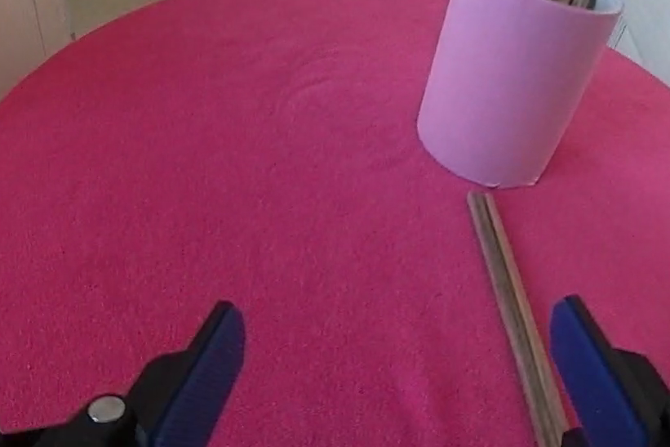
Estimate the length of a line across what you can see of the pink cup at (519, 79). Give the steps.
Real size: about 7.5 cm
Endpoints: (435, 53), (580, 99)
Size in the image = sqrt((580 - 435)^2 + (99 - 53)^2) = 152 px
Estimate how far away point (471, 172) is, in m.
0.261
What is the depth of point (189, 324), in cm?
17.7
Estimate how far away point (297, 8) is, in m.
0.353
